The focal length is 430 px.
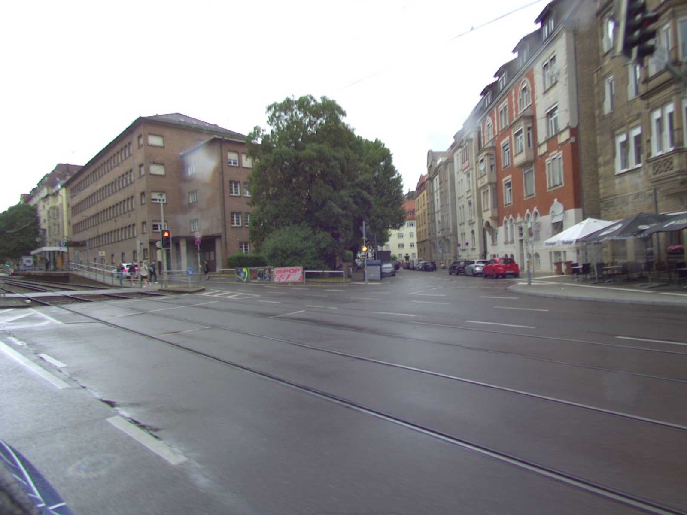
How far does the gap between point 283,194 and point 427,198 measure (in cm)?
4581

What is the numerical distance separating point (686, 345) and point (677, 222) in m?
9.62

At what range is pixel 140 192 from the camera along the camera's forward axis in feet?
172

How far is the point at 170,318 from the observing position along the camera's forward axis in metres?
11.6

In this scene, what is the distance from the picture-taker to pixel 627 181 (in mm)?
21954

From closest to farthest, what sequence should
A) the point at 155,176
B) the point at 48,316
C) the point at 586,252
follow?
the point at 48,316, the point at 586,252, the point at 155,176

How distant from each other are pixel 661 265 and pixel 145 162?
50682 millimetres

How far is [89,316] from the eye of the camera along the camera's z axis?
13178mm

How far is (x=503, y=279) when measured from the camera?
29.6 metres

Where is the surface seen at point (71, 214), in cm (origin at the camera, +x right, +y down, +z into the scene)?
(-5066, -775, 8212)

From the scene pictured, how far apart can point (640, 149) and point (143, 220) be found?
163 feet

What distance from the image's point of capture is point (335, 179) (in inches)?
1365

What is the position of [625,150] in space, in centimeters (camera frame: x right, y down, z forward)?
(1624, -596, 2396)

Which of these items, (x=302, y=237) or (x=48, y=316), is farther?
(x=302, y=237)

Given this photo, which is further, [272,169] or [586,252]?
[272,169]

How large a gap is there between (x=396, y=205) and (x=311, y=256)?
119ft

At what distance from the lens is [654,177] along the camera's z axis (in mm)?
18643

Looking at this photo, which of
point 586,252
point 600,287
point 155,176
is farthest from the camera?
point 155,176

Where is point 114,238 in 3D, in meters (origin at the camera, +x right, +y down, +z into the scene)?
(-32.21, -2.63, 61.82)

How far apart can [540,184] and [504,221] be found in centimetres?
878

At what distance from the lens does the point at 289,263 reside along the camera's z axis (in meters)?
30.7

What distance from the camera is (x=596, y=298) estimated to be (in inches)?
501

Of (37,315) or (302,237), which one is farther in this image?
(302,237)
